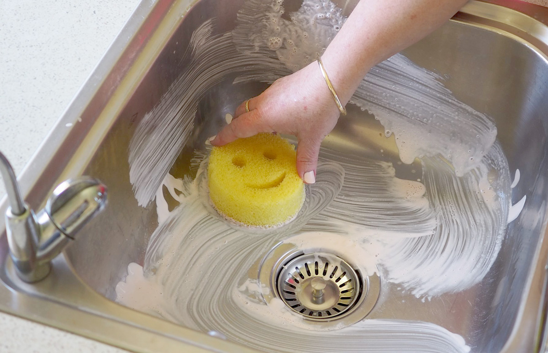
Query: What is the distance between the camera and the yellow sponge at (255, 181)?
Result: The camera sees the yellow sponge at (255, 181) at a depth of 31.5 in.
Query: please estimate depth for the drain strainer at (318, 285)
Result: The z-distance from the camera to the drain strainer at (318, 285) is 31.3 in.
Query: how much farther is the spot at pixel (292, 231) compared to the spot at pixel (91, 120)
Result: With the spot at pixel (91, 120) set to zero depth, the spot at pixel (292, 231) sits at 4.9 in.
